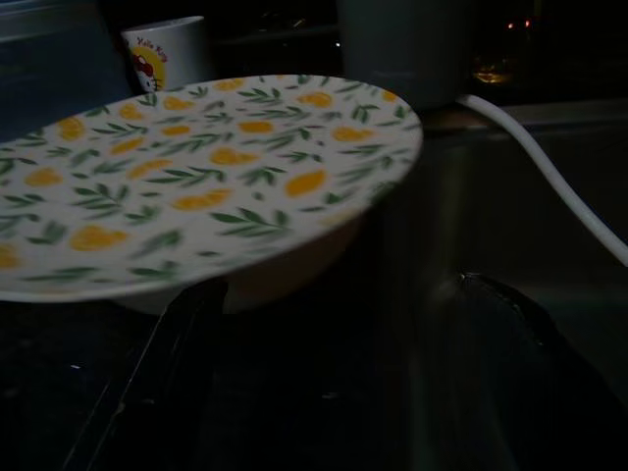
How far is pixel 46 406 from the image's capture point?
0.143m

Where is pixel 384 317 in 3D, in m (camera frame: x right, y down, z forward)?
(0.030, 0.037, 0.170)

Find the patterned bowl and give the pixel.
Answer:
(197,186)

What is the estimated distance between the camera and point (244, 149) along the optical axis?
0.659ft

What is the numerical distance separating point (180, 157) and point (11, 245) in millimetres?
84

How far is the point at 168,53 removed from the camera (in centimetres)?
33.4

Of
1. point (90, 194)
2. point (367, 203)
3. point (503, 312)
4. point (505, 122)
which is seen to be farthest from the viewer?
point (505, 122)

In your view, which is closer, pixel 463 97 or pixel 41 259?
pixel 41 259

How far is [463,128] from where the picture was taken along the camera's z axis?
12.20 inches

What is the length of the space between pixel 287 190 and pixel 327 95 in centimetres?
9.4

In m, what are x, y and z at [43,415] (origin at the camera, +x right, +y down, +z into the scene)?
(-0.096, 0.066, 0.140)

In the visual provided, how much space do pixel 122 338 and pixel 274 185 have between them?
94 millimetres

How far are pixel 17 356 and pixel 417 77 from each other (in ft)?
0.975

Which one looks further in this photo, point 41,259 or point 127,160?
point 127,160

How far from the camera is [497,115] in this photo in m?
0.301

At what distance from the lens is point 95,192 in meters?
0.185

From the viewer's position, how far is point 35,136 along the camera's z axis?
226 mm

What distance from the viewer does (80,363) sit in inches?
6.27
